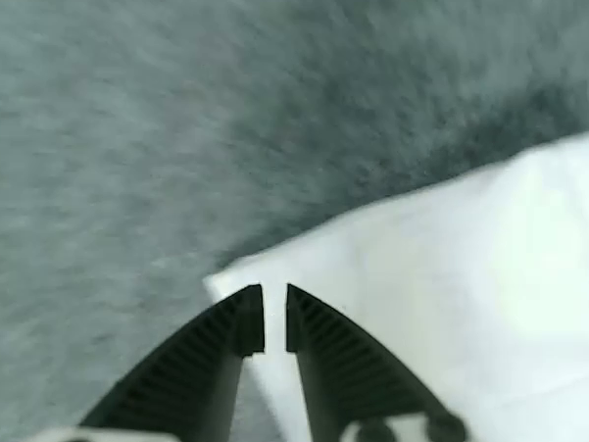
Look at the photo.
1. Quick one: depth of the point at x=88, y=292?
approx. 0.207 metres
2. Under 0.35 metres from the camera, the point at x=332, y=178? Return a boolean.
true
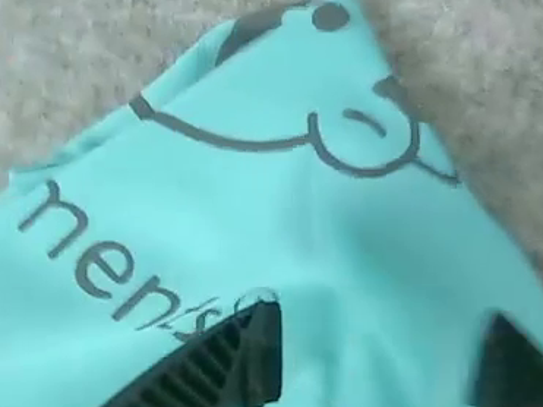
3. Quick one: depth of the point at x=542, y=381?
approx. 0.104 metres
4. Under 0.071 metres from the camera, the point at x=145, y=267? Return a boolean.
false
